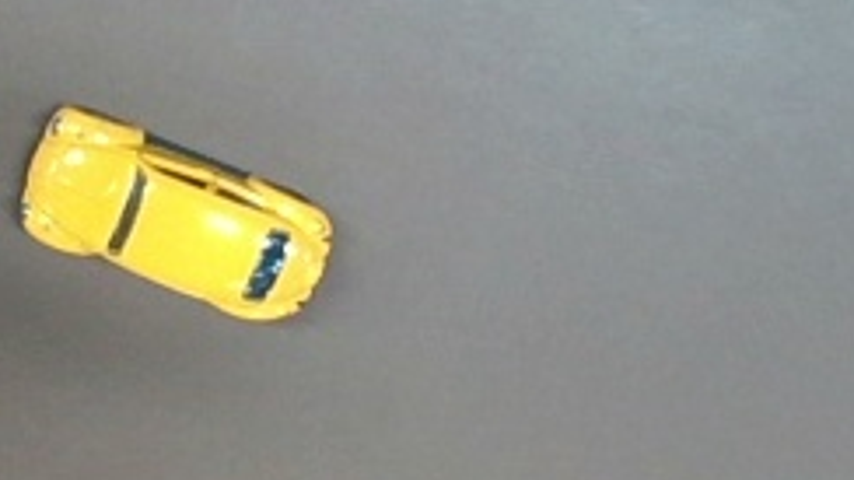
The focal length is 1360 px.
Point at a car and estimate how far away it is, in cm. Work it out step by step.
Position in the image: (176, 218)
Opposite edges: (30, 164), (322, 273)
Size in pixels = sqrt((322 - 30)**2 + (273 - 164)**2) = 312 px
Physical size ~ 10.1 cm
Distance from the camera = focal length * physical size / size in pixels = 1360 * 10.1 / 312 = 44.0 cm
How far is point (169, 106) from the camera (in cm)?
46.1
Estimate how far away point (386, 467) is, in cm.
49.5
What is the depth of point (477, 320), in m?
0.481
